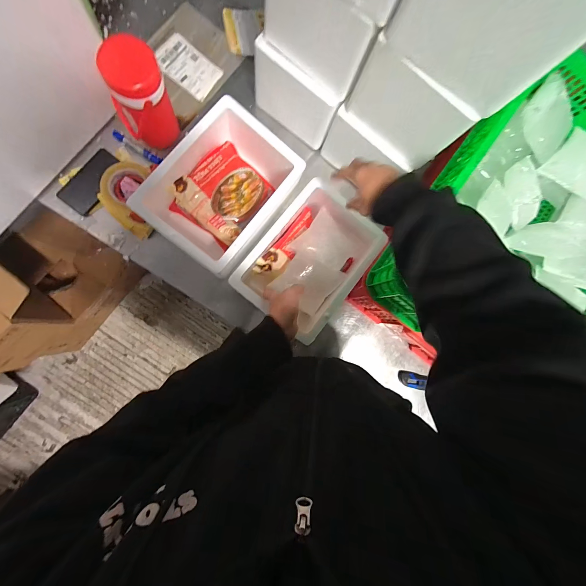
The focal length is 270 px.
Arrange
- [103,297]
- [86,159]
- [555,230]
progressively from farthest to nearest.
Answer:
1. [103,297]
2. [86,159]
3. [555,230]

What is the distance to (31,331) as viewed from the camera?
3.057ft

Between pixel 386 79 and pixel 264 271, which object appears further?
pixel 264 271

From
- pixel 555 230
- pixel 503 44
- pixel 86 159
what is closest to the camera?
pixel 503 44

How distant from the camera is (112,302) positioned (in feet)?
4.34

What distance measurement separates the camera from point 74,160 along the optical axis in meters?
0.64

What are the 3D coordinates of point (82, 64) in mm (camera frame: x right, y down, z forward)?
(-402, -436, 510)

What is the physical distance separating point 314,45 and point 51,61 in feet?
1.58

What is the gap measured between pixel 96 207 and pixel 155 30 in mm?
482

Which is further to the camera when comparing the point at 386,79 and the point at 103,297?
the point at 103,297

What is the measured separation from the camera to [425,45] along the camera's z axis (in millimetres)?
403

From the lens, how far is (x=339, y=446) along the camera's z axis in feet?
1.36

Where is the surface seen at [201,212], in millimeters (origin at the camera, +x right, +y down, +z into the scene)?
(-204, -180, 595)

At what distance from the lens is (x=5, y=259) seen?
1.16 m

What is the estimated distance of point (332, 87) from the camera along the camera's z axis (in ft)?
1.87

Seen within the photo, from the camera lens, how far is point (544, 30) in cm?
31.9

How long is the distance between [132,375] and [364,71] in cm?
157.7

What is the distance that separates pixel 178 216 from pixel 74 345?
41.58 inches

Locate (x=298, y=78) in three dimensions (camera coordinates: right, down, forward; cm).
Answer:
(1.2, -47.3, 59.0)

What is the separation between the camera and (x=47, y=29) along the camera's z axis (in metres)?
0.44

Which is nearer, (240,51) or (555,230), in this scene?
(555,230)

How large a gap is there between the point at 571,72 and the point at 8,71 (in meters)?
1.01

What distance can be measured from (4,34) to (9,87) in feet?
0.27
